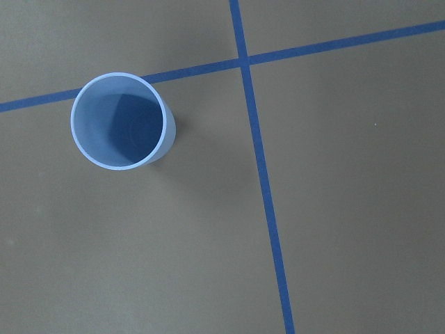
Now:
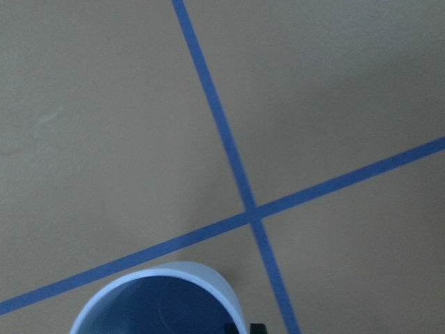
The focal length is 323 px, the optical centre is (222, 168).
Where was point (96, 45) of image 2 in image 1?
out of view
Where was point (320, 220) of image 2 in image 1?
[290, 76]
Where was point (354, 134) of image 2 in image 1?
[331, 15]
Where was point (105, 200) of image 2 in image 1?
[134, 33]
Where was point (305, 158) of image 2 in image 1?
[289, 27]
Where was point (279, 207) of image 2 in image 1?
[262, 60]
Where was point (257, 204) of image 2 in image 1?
[249, 54]
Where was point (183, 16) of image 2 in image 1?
out of view
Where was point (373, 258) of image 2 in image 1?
[321, 109]
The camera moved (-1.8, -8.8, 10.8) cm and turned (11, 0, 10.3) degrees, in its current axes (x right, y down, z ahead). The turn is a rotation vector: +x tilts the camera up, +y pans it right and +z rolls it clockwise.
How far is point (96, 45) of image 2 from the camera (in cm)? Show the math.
Same point in image 1: out of view, so can't triangulate
Estimated depth ≈ 29.7 cm
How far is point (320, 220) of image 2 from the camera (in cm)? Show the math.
Same point in image 1: (290, 76)
Lens distortion: small
Corrected for the turn = (290, 76) rotated by (-11, 0, -10.3) degrees = (276, 130)
Parallax in y = 130 − 220 = -90 px
Pixels from centre = 130 − 168 = -38 px
Depth = (focal length × move down − pixels from centre × move ahead) / parallax = (323 × (-8.8) − (-38) × 10.8) / (-90) = (-2842.4 − (-410.4)) / (-90) = -2432 / (-90) = 27.0 cm
